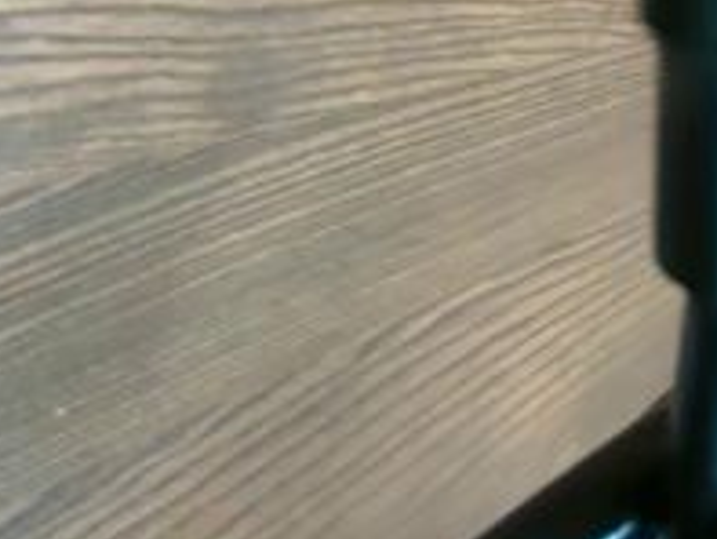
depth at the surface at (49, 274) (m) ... 0.380
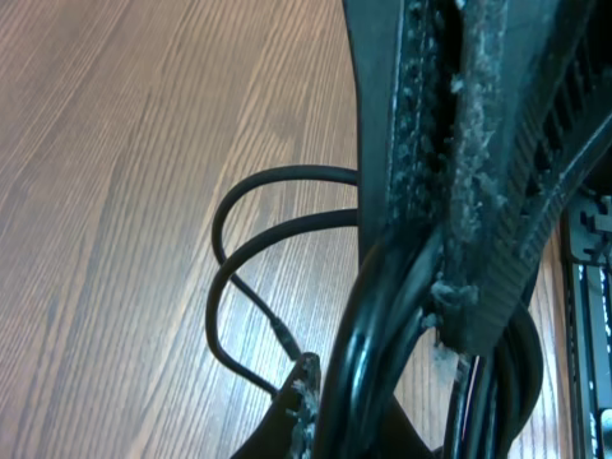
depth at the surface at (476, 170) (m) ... 0.051
